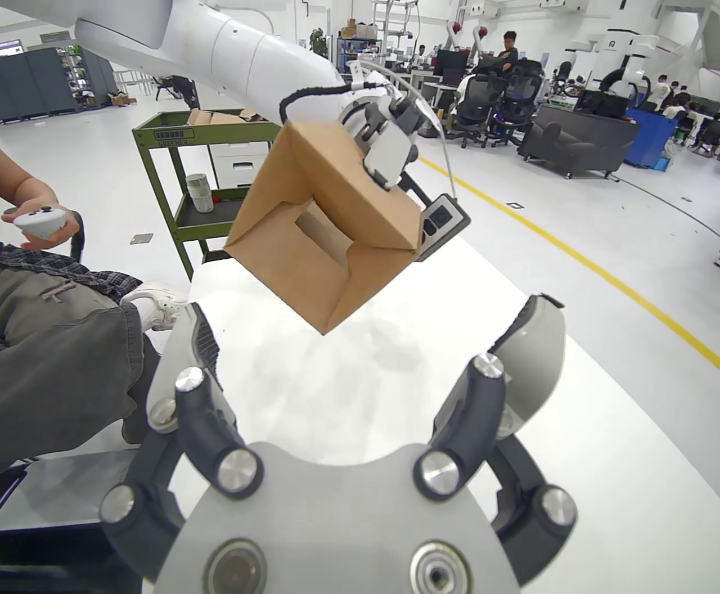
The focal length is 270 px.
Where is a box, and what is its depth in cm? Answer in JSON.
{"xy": [316, 229], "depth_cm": 16.9}
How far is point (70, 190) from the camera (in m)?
2.19
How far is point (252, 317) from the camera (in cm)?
44.4
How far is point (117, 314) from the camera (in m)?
0.48
